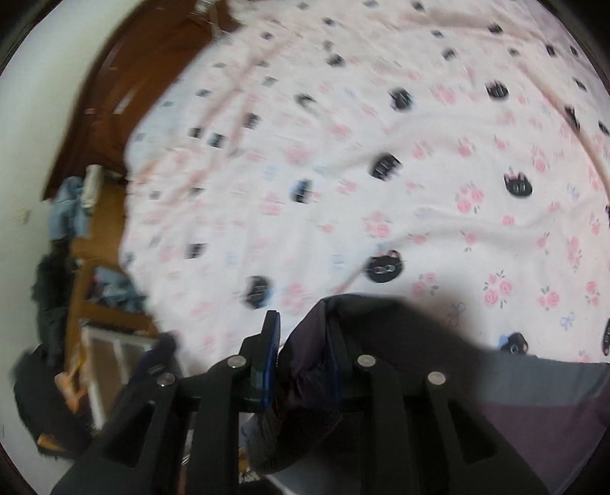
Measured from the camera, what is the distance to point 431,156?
0.607 ft

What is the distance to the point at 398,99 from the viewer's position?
217 mm

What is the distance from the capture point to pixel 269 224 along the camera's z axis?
26.3 centimetres

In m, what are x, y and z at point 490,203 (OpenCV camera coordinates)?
(0.160, -0.045, 0.144)

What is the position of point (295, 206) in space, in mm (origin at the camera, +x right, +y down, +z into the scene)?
(-3, -57, 254)

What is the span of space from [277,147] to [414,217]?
19.9 cm

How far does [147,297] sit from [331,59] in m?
0.517

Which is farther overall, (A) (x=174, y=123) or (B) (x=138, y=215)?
(A) (x=174, y=123)

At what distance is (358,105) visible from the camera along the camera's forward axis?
0.244m

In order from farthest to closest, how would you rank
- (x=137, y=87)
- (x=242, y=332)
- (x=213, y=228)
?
1. (x=137, y=87)
2. (x=213, y=228)
3. (x=242, y=332)

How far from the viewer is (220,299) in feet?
0.824

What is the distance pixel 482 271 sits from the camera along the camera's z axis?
136mm

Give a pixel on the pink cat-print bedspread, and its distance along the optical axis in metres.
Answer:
(381, 152), 0.219 metres

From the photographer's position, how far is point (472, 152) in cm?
16.0

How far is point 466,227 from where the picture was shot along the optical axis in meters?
0.152

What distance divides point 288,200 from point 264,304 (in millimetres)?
118

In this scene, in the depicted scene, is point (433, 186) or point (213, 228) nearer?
point (433, 186)

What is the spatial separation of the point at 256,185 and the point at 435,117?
230 millimetres
